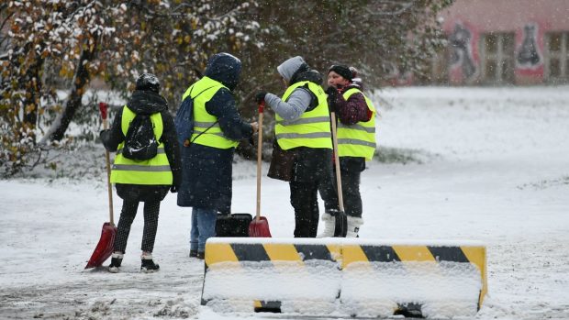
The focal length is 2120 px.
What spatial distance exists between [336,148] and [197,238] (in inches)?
61.1

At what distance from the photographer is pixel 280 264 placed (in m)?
13.2

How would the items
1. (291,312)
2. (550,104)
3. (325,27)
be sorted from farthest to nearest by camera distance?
(550,104), (325,27), (291,312)

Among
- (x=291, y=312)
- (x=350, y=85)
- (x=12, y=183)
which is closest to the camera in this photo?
(x=291, y=312)

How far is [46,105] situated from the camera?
3266 cm

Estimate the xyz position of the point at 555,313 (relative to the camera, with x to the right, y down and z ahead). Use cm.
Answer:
(166, 94, 1298)

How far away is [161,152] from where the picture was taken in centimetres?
1677

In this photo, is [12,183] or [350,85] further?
[12,183]

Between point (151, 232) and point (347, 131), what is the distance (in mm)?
2984

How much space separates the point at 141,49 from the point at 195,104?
47.5 feet

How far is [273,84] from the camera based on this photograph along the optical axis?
3653 centimetres

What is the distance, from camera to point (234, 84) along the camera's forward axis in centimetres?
1789

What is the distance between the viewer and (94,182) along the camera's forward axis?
1209 inches

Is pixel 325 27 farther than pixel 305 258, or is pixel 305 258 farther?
pixel 325 27

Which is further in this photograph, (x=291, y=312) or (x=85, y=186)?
(x=85, y=186)

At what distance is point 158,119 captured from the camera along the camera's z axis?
54.9 feet

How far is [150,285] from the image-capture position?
15.3 metres

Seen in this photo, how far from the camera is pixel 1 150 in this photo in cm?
3097

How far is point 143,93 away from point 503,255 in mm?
3510

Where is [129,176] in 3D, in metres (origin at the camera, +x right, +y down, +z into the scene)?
(-1.21, 0.13, 16.67)

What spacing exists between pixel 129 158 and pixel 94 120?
67.1 feet

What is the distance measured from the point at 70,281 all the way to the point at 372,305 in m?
3.62

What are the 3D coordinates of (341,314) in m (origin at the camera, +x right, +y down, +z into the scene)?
(0.35, 0.95, 13.05)
